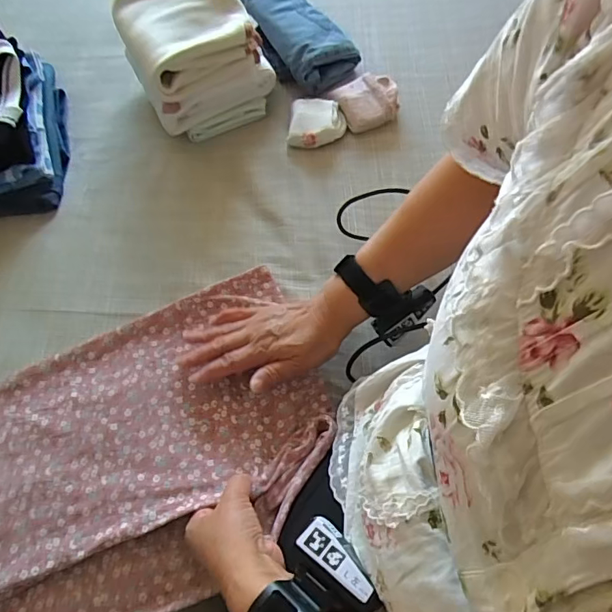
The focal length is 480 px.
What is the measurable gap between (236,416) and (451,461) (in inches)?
12.73

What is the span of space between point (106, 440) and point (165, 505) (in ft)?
0.301

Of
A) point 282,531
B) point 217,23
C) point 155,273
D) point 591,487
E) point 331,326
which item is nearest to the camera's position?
point 591,487

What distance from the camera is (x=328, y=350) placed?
48.1 cm

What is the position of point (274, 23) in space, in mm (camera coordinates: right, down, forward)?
(-47, -414, 737)

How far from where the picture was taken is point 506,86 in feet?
0.886

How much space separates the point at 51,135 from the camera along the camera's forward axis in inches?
27.58

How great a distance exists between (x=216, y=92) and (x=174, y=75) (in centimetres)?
6.6

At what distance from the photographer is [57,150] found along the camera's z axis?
2.282 ft

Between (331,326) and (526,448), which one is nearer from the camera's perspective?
(526,448)

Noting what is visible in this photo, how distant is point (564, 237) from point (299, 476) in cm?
32.7

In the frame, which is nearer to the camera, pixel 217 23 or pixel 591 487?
pixel 591 487

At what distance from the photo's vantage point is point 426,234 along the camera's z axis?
0.436 metres

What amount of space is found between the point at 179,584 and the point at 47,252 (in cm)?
43.1

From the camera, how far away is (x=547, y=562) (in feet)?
0.537

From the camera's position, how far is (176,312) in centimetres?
54.7

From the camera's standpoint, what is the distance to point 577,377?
166mm

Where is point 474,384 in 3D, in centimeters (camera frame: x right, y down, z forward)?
(6.6, 3.1, 18.6)

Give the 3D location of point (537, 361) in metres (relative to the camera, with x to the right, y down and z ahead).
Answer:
(0.085, 0.021, 0.175)

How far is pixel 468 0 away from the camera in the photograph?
0.871m

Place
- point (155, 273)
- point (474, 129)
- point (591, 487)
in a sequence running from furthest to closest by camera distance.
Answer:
point (155, 273)
point (474, 129)
point (591, 487)

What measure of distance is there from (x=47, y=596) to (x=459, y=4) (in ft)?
3.369
